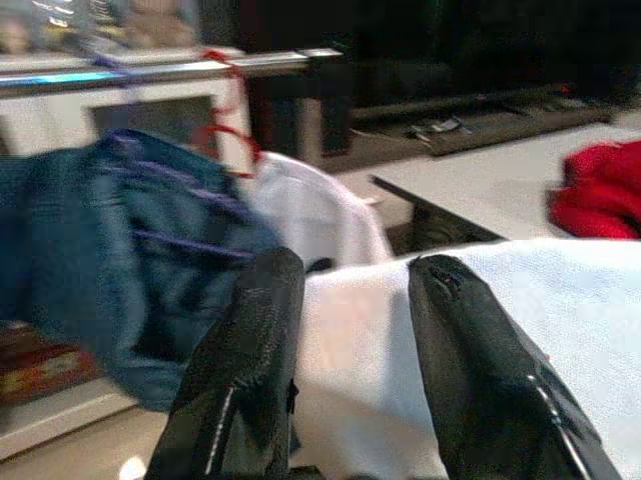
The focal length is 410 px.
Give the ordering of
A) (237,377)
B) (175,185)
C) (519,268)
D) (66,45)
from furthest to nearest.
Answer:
1. (66,45)
2. (175,185)
3. (519,268)
4. (237,377)

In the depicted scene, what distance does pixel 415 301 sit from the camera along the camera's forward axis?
8.8 centimetres

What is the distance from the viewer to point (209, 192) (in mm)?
419

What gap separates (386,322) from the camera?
110 mm

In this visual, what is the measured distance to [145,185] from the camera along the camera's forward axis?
410mm

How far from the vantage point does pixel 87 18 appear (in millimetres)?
905

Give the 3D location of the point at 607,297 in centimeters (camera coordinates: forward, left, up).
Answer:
(10.7, -7.5, -1.5)

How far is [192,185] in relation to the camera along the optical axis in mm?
417

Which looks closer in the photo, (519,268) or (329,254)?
(519,268)

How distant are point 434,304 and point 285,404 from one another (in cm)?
3.3

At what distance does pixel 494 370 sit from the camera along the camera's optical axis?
6.1cm

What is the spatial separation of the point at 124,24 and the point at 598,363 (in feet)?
3.67

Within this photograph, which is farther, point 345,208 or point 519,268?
point 345,208

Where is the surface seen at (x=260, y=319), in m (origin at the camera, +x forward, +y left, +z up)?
(0.067, 0.011, -0.013)

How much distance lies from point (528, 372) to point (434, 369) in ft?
0.07

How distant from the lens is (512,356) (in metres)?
0.06

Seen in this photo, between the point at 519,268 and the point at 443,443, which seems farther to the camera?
the point at 519,268

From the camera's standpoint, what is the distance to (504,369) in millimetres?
61

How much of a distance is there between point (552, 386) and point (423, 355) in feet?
0.10

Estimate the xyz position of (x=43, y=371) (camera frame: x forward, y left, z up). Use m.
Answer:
(0.988, 0.697, -0.323)

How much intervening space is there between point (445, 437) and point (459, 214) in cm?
63.1

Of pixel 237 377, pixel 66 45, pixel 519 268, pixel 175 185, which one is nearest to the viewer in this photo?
pixel 237 377

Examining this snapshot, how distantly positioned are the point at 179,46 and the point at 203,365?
1.09 metres
